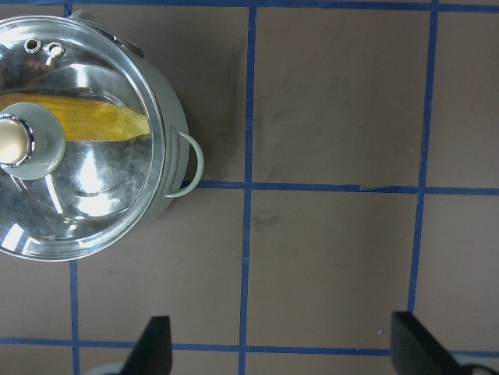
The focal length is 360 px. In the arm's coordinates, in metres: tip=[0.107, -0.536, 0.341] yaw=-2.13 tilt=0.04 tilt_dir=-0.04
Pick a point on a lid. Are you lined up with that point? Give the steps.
Lid: pixel (82, 132)
Spot straight below the gripper: (265, 214)
Offset right in the image: about -0.203 m
Offset up in the image: about 0.109 m
Image right, in the arm's axes = (cos(yaw), sin(yaw)) = (cos(-2.13), sin(-2.13)) = (-0.531, -0.848)
Image up, in the arm's axes = (-sin(yaw), cos(yaw)) = (0.848, -0.531)
Move = offset right * image right + offset up * image up = -0.203 * (-0.531, -0.848) + 0.109 * (0.848, -0.531) = (0.200, 0.114) m
New position = tip + move = (0.107, -0.536) + (0.200, 0.114) = (0.307, -0.422) m
Length of the move = sqrt(0.200^2 + 0.114^2) = 0.230 m
Lined up (within 0.02 m)? 0.230 >= 0.02, so no
